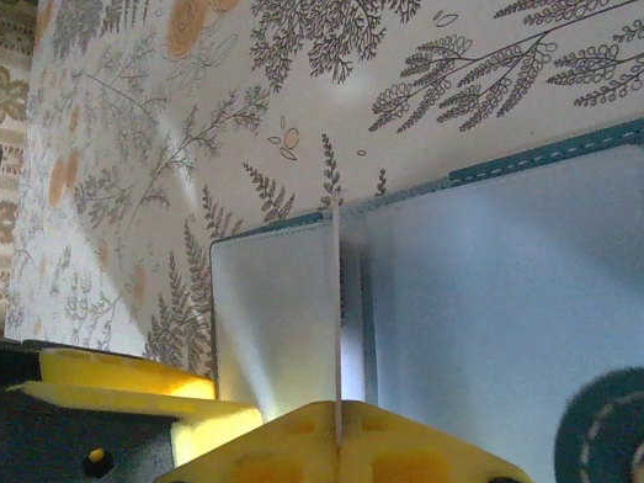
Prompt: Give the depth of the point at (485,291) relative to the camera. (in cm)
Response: Estimated at 10.1 cm.

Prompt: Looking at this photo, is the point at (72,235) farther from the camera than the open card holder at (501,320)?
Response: yes

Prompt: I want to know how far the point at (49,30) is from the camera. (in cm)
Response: The camera is 45.4 cm from the point at (49,30).

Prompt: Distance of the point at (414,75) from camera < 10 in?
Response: yes

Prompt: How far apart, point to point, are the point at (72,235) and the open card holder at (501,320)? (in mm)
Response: Around 315 mm.

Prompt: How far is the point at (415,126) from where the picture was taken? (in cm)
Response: Roughly 12.1 cm from the viewpoint.

